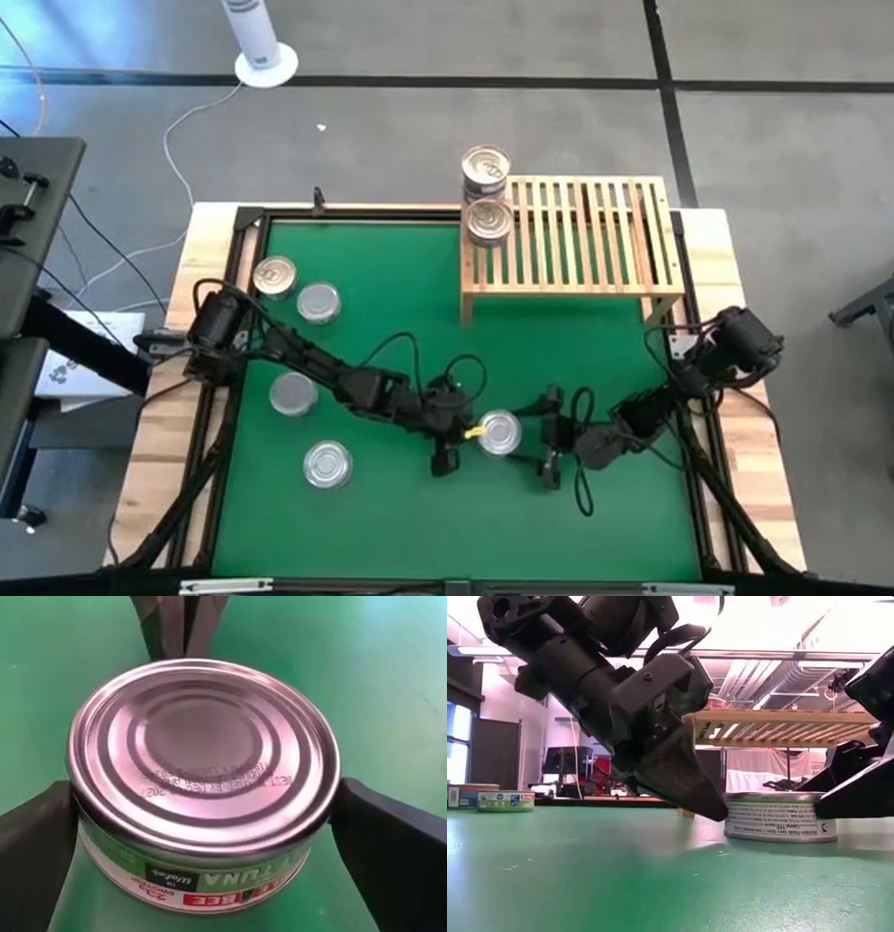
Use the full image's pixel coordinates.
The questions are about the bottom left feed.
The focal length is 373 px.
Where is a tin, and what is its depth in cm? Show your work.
Position in the image: (202, 791)
Edge pixels: (75, 786), (337, 786)
Size in the image = 337 - 75 = 262 px
Real size ~ 6.7 cm
Depth = focal length * real size / size in the image = 373 * 6.7 / 262 = 9.5 cm
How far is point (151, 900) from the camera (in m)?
0.101
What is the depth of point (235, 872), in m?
0.087
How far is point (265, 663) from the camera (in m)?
0.201
